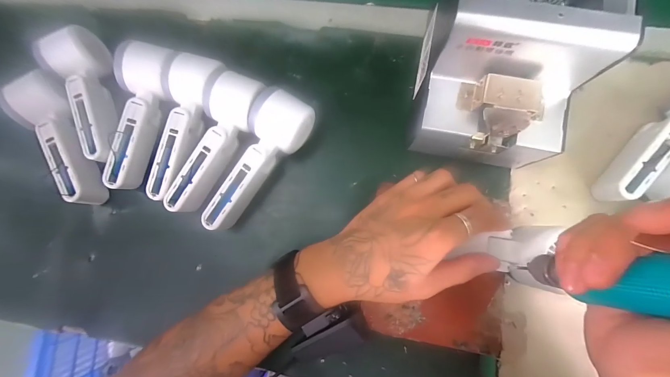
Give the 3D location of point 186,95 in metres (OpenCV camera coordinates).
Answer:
(-0.162, -0.102, 0.318)

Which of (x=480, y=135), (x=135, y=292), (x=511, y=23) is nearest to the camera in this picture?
(x=511, y=23)

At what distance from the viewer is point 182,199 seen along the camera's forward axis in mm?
307

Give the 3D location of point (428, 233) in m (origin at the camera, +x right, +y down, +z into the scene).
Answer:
(0.070, 0.034, 0.219)

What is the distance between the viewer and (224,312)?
253 mm

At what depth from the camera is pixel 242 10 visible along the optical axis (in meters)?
0.38

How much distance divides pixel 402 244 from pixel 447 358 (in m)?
0.17

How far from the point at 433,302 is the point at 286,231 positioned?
0.572 ft

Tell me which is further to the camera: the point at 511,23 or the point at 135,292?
the point at 135,292

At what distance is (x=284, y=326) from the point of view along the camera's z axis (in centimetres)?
24.8

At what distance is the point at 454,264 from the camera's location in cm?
24.3

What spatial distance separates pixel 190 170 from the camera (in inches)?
12.32

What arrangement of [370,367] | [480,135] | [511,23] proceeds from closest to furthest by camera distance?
[511,23], [480,135], [370,367]

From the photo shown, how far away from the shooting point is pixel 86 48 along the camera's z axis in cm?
33.9

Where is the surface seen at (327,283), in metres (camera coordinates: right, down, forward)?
(-0.006, 0.077, 0.239)

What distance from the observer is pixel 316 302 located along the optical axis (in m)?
0.24

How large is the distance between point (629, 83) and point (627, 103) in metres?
0.02

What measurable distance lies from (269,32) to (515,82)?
0.911 feet

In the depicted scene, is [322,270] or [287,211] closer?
[322,270]

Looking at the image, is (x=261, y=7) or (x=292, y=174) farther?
(x=261, y=7)

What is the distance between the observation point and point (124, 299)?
13.36 inches

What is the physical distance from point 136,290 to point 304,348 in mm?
226

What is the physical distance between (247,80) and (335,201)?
0.552 feet
